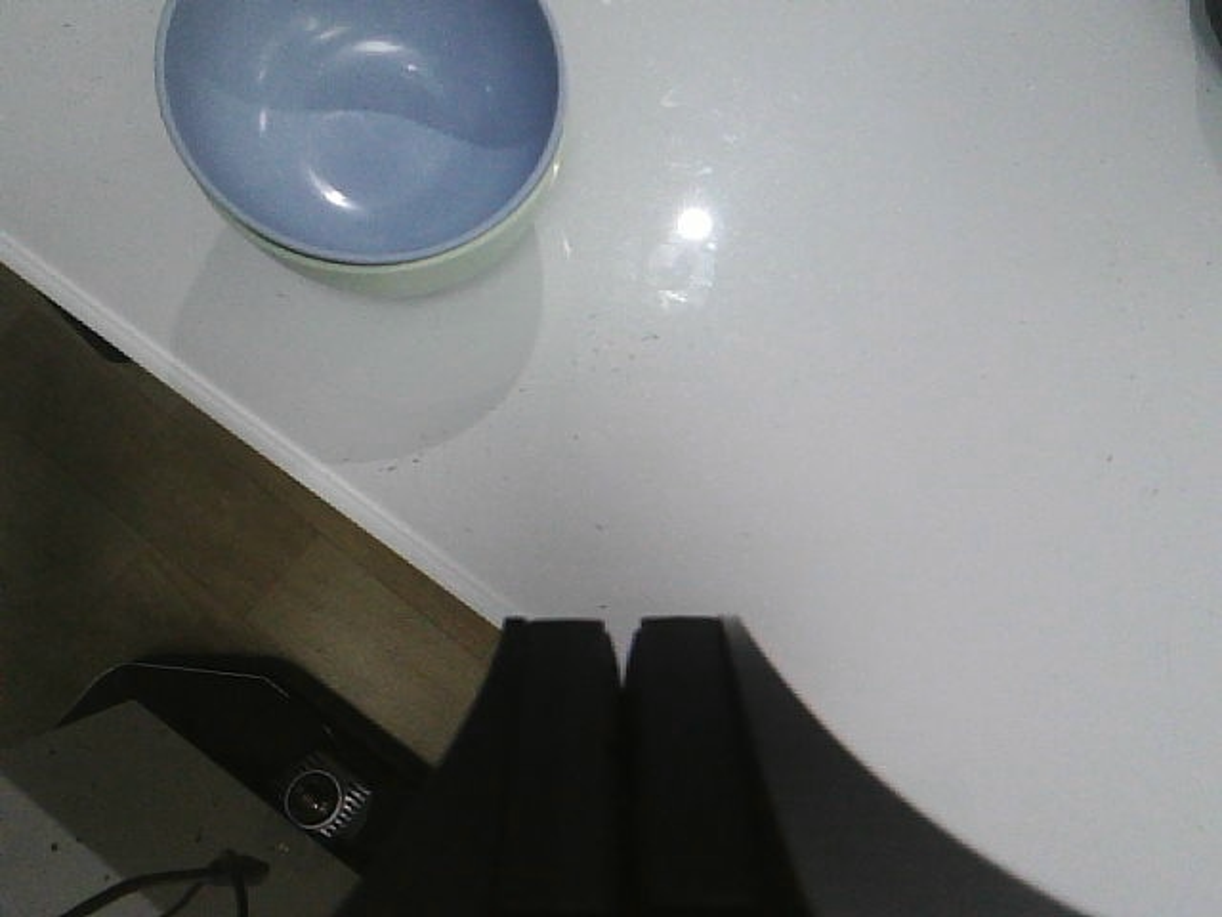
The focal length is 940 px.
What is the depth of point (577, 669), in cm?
10.1
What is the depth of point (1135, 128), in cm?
41.9
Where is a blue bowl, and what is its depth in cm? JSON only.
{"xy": [367, 132], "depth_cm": 38.2}
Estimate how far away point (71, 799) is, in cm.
70.9
